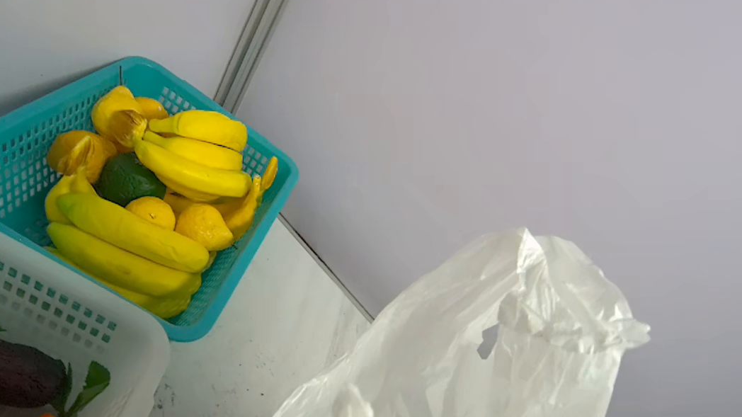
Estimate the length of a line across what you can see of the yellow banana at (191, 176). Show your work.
True size ≈ 12.0 cm
Endpoints: (139, 159), (244, 194)
Size in pixels = √((244 - 139)² + (194 - 159)²) = 111 px
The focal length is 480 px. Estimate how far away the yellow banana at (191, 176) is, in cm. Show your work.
Distance from the camera = focal length × true size / size in pixels = 480 × 12.0 / 111 = 51.9 cm
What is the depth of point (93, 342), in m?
0.40
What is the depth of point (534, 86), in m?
0.59
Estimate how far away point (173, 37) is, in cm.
65.4
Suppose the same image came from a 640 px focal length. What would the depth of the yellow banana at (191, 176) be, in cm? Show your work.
Distance from the camera = focal length × true size / size in pixels = 640 × 12.0 / 111 = 69.2 cm
